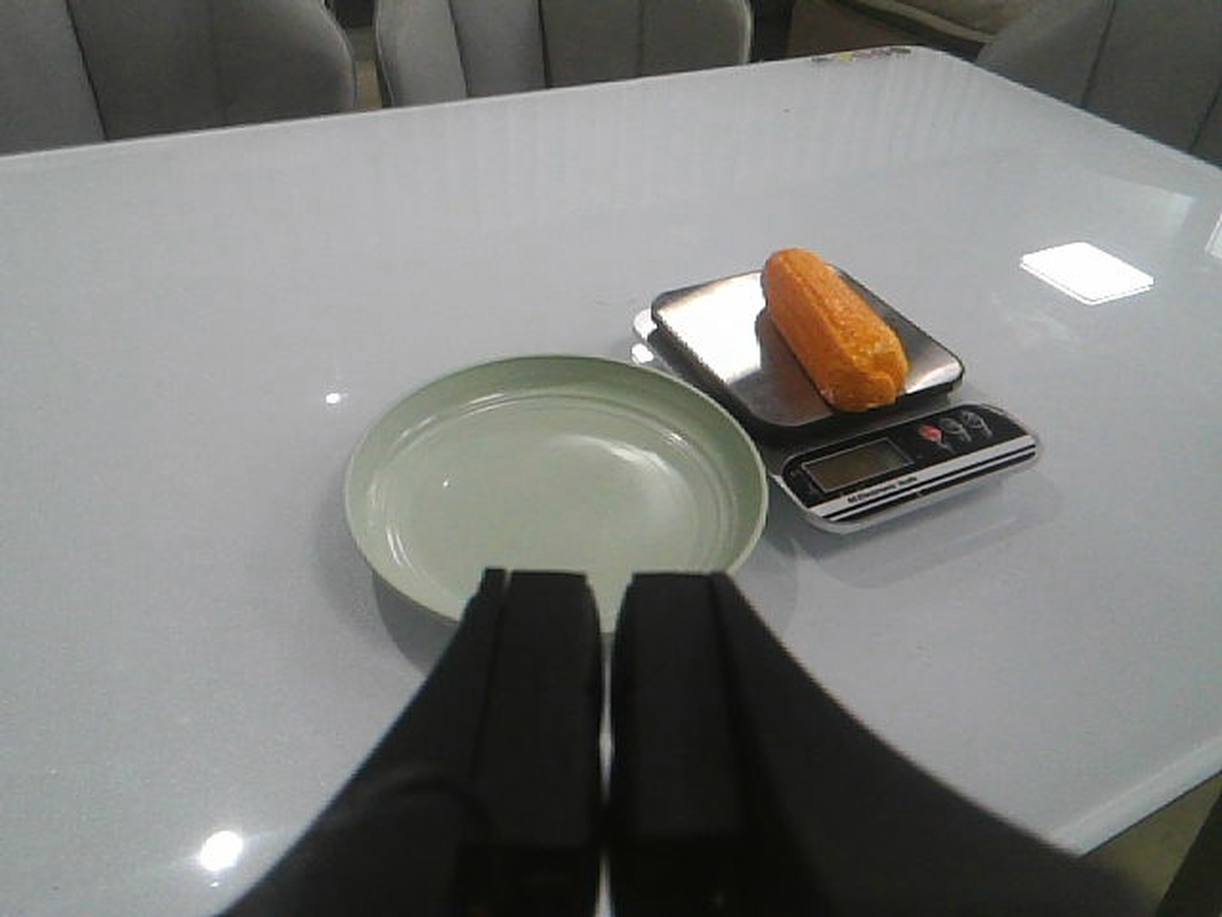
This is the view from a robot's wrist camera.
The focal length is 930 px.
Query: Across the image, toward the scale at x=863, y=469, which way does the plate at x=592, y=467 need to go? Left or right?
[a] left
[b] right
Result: b
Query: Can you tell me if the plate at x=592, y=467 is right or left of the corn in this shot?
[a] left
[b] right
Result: a
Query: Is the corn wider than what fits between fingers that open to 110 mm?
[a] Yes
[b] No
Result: b
